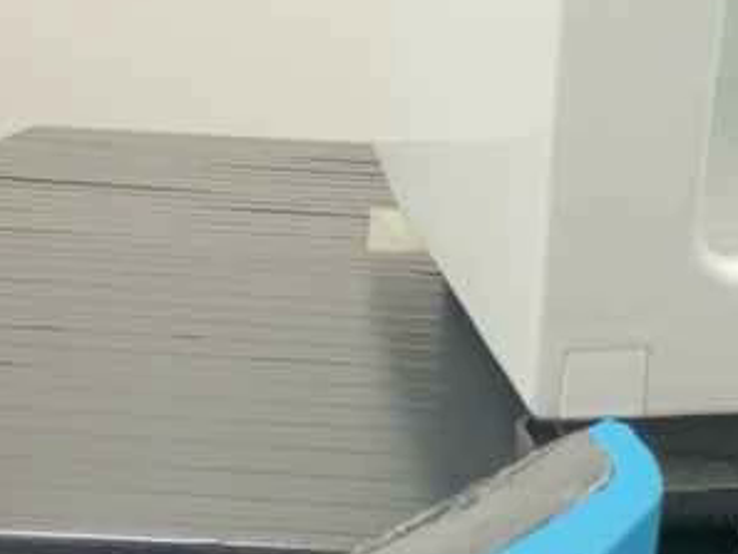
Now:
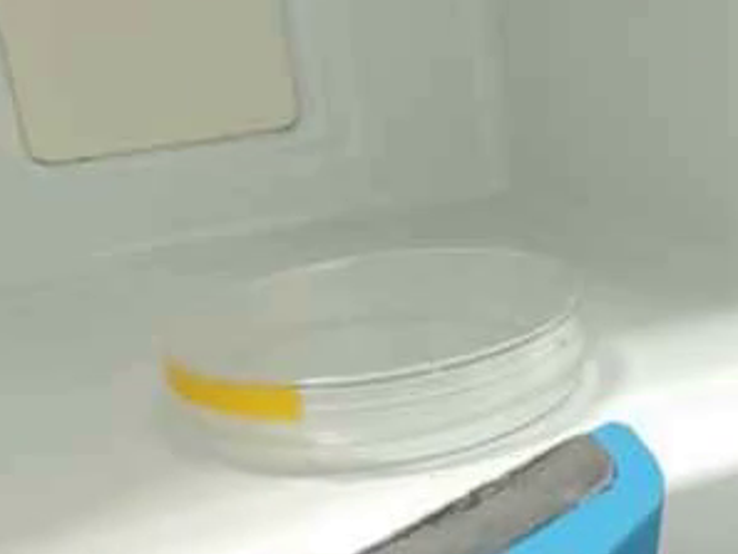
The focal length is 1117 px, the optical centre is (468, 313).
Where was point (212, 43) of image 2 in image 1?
out of view
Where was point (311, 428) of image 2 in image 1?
out of view
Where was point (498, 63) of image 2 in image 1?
out of view
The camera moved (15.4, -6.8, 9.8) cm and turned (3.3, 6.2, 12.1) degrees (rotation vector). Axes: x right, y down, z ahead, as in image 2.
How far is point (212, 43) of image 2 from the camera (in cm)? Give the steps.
Same point in image 1: out of view, so can't triangulate
Depth ≈ 40.7 cm
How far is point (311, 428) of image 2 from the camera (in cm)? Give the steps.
Same point in image 1: out of view, so can't triangulate
Depth ≈ 19.8 cm
